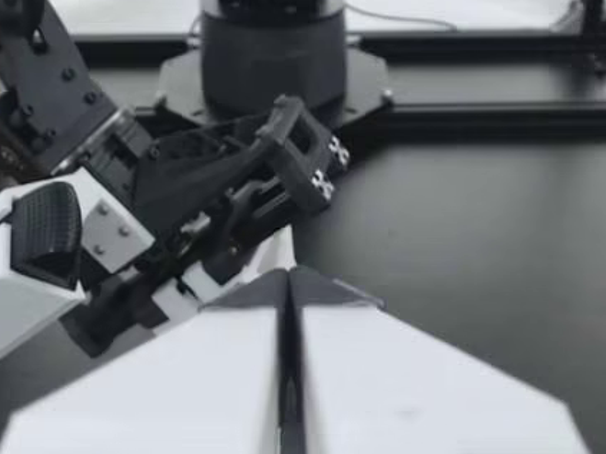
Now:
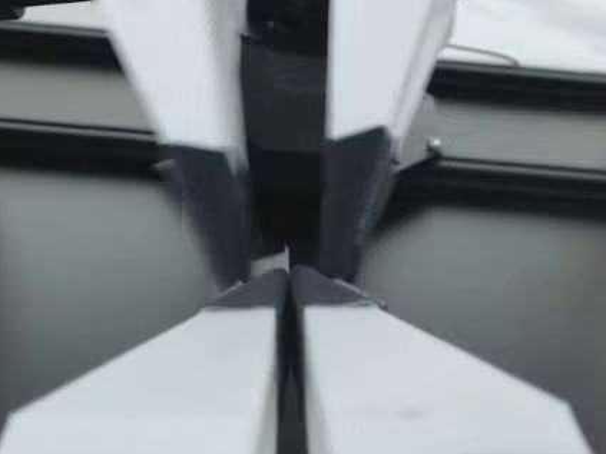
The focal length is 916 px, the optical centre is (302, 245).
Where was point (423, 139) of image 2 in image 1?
[377, 91]
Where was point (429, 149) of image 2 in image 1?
[382, 99]
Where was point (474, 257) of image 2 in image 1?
[427, 177]
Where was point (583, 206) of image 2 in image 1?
[516, 133]
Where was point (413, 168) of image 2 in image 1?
[369, 115]
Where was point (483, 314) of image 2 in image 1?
[436, 217]
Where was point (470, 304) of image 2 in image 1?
[425, 211]
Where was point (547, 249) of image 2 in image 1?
[487, 166]
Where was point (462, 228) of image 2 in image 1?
[415, 158]
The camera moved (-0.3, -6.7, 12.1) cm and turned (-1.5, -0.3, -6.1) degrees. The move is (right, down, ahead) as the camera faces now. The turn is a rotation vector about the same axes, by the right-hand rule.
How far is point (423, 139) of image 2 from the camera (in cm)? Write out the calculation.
Same point in image 1: (377, 91)
Lens distortion: small
With the camera's turn undone = (377, 91) rotated by (1.5, 0.3, 6.1) degrees = (399, 75)
Shift in y = 75 − 139 = -64 px
Pixels from centre = 75 − 245 = -170 px
Depth = (focal length × move down − pixels from centre × move ahead) / shift = (916 × (-6.7) − (-170) × 12.1) / (-64) = (-6137.2 − (-2057)) / (-64) = -4080.2 / (-64) = 63.8 cm
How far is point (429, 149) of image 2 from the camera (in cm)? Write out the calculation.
Same point in image 1: (382, 99)
Lens distortion: small
With the camera's turn undone = (382, 99) rotated by (1.5, 0.3, 6.1) degrees = (404, 84)
Shift in y = 84 − 149 = -65 px
Pixels from centre = 84 − 245 = -161 px
Depth = (focal length × move down − pixels from centre × move ahead) / shift = (916 × (-6.7) − (-161) × 12.1) / (-65) = (-6137.2 − (-1948.1)) / (-65) = -4189.1 / (-65) = 64.4 cm
